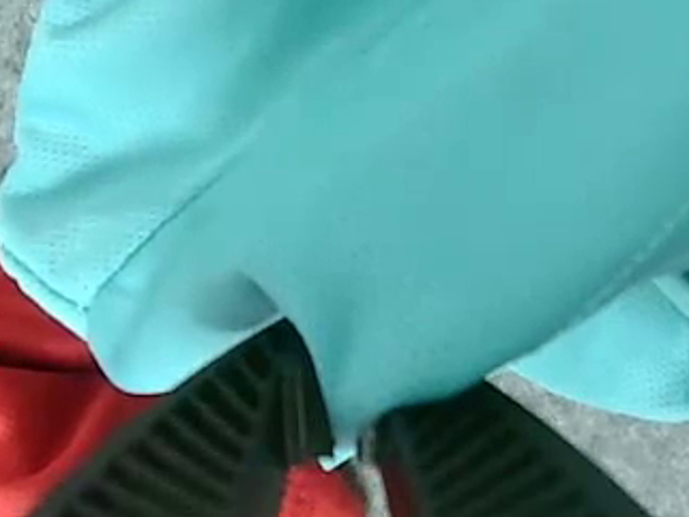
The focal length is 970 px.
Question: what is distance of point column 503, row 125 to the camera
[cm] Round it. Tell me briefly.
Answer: Around 13 centimeters.

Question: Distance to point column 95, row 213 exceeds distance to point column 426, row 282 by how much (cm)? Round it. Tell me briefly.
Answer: Approximately 3 centimeters.

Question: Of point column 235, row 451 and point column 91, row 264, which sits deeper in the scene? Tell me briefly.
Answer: Farther: point column 91, row 264

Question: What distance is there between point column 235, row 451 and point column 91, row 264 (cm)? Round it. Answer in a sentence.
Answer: It comes to 6 centimeters.

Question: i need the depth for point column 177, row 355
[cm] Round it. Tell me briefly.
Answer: 15 centimeters from the camera.

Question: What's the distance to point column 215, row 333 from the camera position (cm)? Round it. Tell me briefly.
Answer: Close to 14 centimeters.

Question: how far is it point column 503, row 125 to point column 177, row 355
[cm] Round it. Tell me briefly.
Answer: Best guess: 6 centimeters.

